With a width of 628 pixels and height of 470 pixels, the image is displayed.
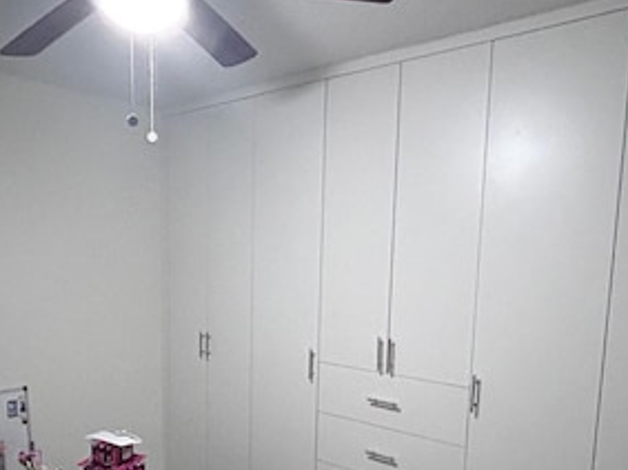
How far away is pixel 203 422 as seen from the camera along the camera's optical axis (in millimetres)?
3235

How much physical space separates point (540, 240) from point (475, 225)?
9.9 inches

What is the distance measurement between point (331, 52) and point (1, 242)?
6.10 ft

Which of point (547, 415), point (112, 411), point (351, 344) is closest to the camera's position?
point (547, 415)

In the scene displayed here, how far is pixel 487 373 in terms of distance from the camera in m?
2.25

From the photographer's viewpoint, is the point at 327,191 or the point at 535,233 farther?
the point at 327,191

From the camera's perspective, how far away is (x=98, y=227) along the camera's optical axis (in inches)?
126

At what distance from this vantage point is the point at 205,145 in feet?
10.8

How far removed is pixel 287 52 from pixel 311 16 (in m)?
0.38

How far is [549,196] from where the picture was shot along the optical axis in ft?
7.18

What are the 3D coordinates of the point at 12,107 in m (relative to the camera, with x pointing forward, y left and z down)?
(2.85, 1.55, -0.61)

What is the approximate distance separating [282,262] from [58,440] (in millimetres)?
1616

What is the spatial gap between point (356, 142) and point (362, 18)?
0.56 m

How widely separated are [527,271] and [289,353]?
1238 mm

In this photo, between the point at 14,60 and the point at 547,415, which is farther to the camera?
the point at 14,60

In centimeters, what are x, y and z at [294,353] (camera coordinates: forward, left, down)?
(285, 12, 64)

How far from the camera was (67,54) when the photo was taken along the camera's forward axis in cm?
258

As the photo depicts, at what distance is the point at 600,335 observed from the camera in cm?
203

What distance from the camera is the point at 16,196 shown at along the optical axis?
2835 millimetres

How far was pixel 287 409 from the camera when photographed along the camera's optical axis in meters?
2.85

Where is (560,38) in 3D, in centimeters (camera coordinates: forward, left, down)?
(222, -85, -65)

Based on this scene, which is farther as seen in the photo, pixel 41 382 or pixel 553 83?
pixel 41 382

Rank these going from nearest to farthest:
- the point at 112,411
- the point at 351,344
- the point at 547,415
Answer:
the point at 547,415 < the point at 351,344 < the point at 112,411
